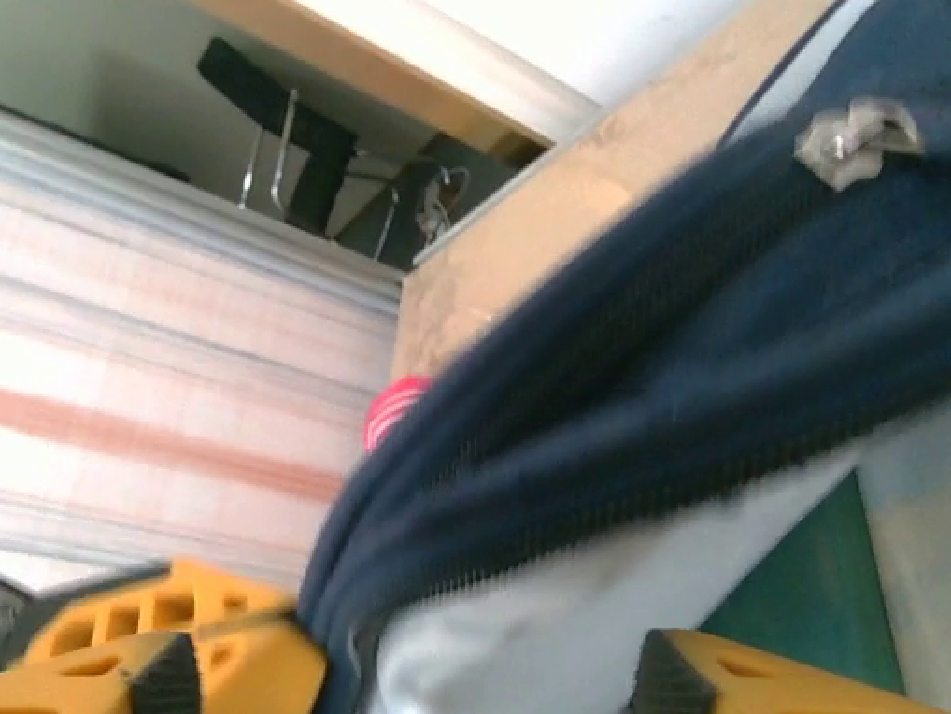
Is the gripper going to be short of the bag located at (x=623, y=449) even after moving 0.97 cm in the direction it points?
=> yes
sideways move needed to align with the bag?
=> right 2.9 cm
